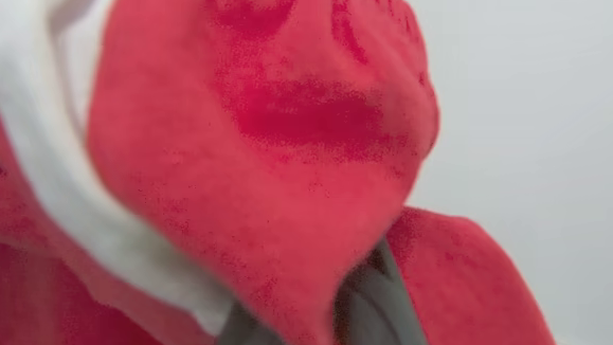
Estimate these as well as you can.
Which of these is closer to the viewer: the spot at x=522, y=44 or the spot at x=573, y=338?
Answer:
the spot at x=522, y=44
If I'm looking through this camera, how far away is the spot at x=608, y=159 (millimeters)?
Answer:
541mm
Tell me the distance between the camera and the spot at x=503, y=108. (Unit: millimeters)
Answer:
589mm
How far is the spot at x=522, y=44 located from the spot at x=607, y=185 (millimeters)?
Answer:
183mm
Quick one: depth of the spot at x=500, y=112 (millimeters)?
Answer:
594mm
